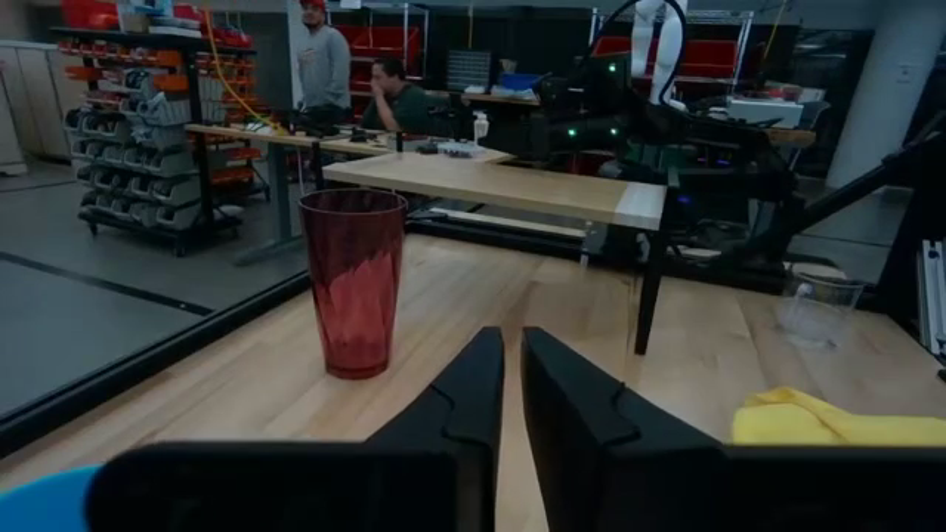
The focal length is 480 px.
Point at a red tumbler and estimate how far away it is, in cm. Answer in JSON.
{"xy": [352, 216], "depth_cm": 37.5}
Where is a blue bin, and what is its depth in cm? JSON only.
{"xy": [40, 507], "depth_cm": 19.6}
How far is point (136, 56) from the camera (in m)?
3.035
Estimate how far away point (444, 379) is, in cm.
7.8
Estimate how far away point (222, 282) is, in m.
2.795
